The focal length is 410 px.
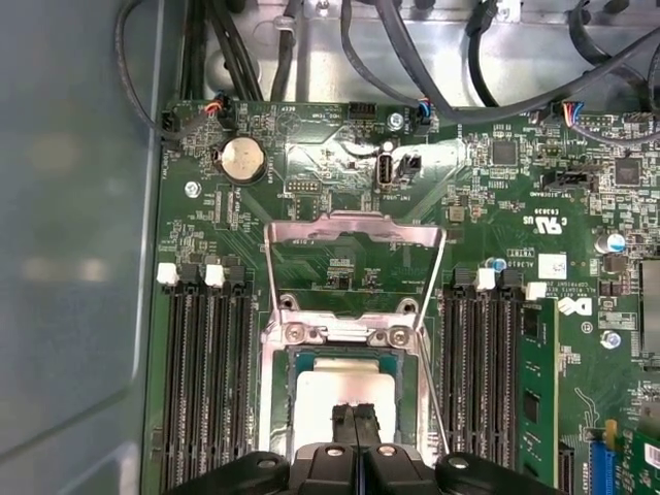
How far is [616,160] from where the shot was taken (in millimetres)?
191

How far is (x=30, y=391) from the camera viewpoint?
0.12 m

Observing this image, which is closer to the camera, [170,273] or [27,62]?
[27,62]

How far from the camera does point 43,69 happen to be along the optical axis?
120 millimetres

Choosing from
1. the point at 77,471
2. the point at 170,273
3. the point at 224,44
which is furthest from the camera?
the point at 224,44

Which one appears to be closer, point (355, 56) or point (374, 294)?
point (374, 294)

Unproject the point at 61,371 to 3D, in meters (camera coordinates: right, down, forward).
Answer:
(-0.086, 0.039, 0.131)

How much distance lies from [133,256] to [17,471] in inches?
3.42

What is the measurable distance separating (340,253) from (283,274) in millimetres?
28

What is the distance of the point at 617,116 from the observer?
0.633ft

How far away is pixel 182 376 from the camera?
0.19 m

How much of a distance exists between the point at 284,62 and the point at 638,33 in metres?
0.18

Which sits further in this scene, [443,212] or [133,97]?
[443,212]

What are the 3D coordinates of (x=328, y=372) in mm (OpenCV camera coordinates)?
(0, 53, 178)

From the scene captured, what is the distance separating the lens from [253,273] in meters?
0.19

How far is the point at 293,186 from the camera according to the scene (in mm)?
192

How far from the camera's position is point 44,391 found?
0.405 ft

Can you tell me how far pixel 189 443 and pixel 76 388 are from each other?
2.49 inches

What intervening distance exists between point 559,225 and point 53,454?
0.716 ft

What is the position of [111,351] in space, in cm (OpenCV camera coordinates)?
(-8.5, 3.9, 16.1)

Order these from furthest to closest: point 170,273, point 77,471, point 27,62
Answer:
point 170,273 > point 77,471 > point 27,62

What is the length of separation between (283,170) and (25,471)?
0.14m

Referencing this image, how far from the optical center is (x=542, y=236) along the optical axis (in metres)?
0.19
